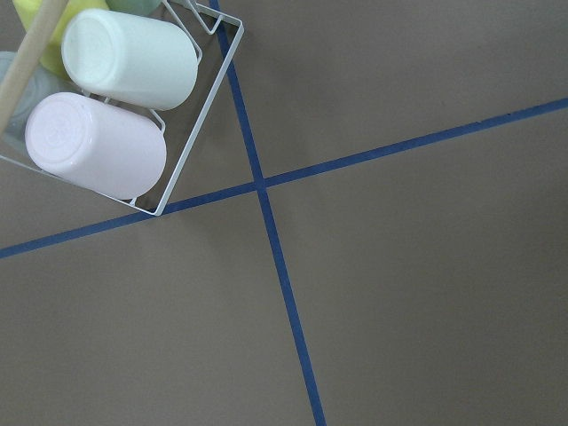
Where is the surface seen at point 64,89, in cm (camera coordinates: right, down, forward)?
(-16.9, -9.7, 31.6)

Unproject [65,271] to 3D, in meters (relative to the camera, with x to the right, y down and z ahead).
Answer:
(-0.231, 0.059, 0.434)

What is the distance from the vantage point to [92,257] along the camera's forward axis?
434 mm

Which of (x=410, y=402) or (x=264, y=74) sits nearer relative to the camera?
(x=410, y=402)

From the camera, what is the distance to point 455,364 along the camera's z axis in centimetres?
39.9

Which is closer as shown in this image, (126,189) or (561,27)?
(126,189)

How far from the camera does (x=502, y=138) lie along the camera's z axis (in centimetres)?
41.9

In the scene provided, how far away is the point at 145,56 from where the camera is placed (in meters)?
0.30

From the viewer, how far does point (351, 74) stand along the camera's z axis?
43.6 cm

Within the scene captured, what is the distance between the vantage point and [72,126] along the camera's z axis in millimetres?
277

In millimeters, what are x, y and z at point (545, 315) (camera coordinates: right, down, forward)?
(253, 97, 398)

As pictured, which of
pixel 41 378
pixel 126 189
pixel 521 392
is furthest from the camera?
pixel 41 378

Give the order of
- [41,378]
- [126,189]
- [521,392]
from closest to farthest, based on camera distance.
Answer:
1. [126,189]
2. [521,392]
3. [41,378]

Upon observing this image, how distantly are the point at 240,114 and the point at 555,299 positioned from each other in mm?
365

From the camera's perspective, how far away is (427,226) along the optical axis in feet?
1.36

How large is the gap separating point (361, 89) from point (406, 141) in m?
0.07

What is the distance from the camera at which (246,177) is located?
43.2 centimetres

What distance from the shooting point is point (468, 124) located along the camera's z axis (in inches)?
16.65

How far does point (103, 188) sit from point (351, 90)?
0.26m

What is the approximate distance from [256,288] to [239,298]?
0.02 metres

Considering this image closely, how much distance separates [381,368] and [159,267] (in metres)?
0.24

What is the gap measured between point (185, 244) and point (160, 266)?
0.03 metres
